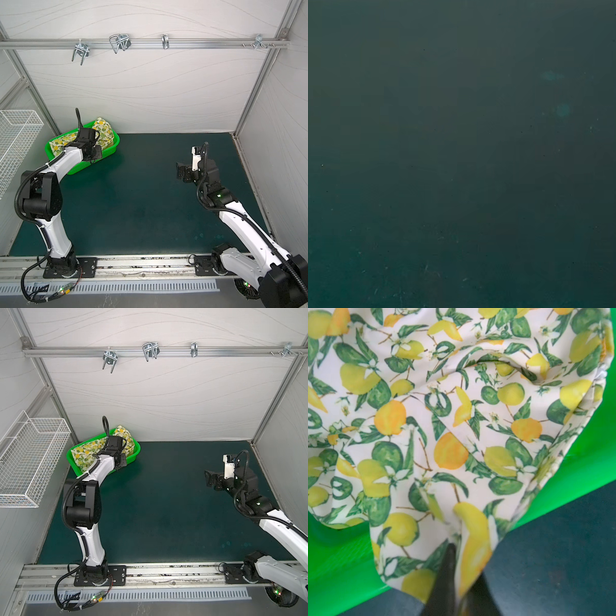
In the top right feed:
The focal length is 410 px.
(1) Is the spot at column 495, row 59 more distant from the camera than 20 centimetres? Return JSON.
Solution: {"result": true}
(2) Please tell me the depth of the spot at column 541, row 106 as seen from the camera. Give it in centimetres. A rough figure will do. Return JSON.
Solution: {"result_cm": 42}
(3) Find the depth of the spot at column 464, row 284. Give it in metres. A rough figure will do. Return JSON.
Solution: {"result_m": 0.34}
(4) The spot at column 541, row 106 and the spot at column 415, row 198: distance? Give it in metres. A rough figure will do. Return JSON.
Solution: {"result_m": 0.15}
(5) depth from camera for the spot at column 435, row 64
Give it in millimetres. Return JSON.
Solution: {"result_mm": 461}
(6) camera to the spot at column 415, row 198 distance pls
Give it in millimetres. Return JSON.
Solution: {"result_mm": 379}
